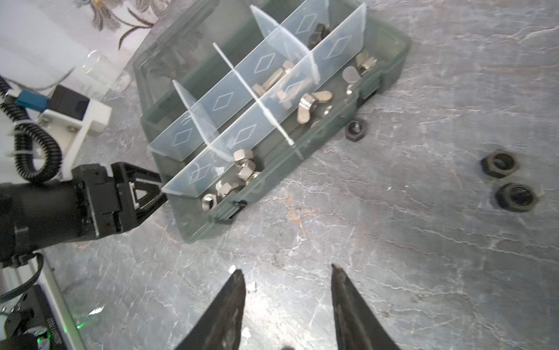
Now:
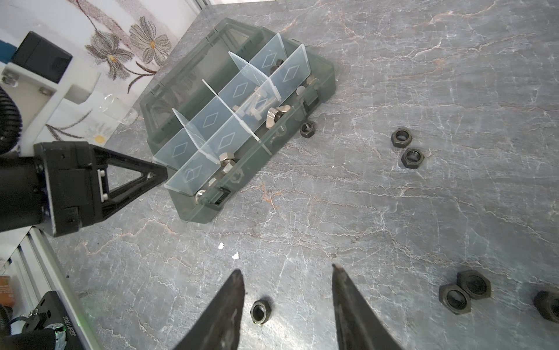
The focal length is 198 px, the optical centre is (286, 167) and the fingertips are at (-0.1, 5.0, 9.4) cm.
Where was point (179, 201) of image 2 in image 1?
[181, 205]
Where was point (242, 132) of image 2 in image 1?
[266, 124]
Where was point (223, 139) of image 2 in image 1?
[241, 132]
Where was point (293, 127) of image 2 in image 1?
[335, 124]
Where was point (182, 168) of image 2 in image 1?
[187, 167]
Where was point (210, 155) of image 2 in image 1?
[221, 151]
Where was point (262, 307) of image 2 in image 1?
out of view
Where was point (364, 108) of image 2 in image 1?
[440, 109]
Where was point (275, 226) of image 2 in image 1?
[304, 258]
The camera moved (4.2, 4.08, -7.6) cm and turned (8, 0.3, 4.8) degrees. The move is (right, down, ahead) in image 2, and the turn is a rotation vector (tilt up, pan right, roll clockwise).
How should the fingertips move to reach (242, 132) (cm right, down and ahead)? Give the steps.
In image 1: (266, 124)
Lens distortion: small
Without the rotation = (266, 124) rotated by (-8, -0.3, -4.8) degrees = (263, 154)
Shift in y = 154 - 132 = 22 px
Pixels from centre = 154 - 167 = -13 px
Depth = (focal length × move down - pixels from centre × move ahead) / shift = (198 × 4.08 - (-13) × (-7.6)) / 22 = (807.84 - 98.8) / 22 = 709.04 / 22 = 32.2 cm
Right of the camera ≈ -7.1 cm
Down from the camera ≈ -5.4 cm
From the fingertips = (right, down, depth) - fingertips = (-7.1, -5.4, 32.2) - (-0.1, 5.0, 9.4) = (-7.0, -10.4, 22.8) cm
Between the fingers? no
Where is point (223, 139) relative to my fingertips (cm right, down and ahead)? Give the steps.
In image 1: (241, 132)
Lens distortion: small
Without the rotation = (241, 132) rotated by (-8, -0.3, -4.8) degrees = (239, 164)
Shift in y = 164 - 139 = 25 px
Pixels from centre = 164 - 167 = -3 px
Depth = (focal length × move down - pixels from centre × move ahead) / shift = (198 × 4.08 - (-3) × (-7.6)) / 25 = (807.84 - 22.8) / 25 = 785.04 / 25 = 31.4 cm
Right of the camera ≈ -10.0 cm
Down from the camera ≈ -4.2 cm
From the fingertips = (right, down, depth) - fingertips = (-10.0, -4.2, 31.4) - (-0.1, 5.0, 9.4) = (-9.9, -9.2, 22.0) cm
Between the fingers? no
